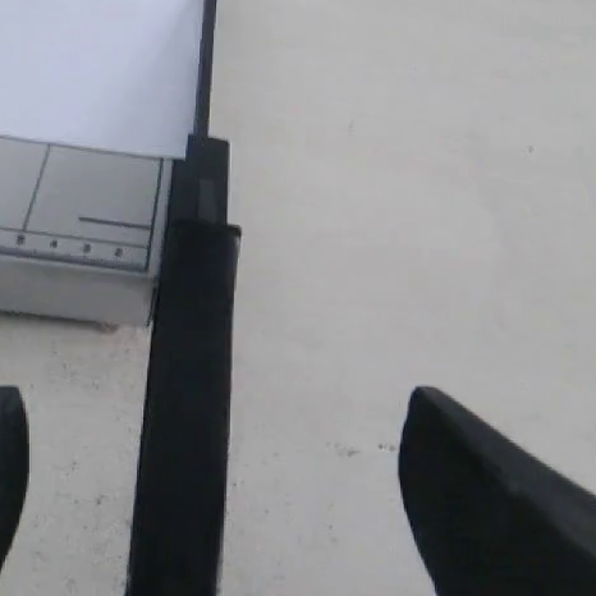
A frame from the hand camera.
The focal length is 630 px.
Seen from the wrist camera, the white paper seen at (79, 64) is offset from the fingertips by 5.4 centimetres left.
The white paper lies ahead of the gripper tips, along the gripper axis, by 16.3 centimetres.
